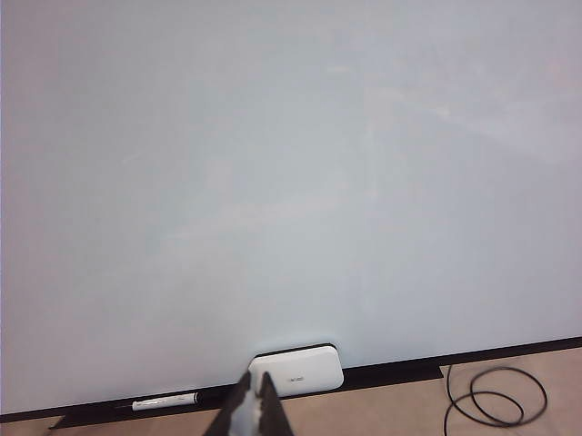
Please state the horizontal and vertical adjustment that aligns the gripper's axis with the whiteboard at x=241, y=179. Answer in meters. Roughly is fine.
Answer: 0.07 m left, then 0.15 m down.
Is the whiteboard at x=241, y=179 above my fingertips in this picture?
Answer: Yes.
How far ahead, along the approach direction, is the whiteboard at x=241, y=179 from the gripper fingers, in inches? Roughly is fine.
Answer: 16 in.
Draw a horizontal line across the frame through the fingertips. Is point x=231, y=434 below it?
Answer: Yes.
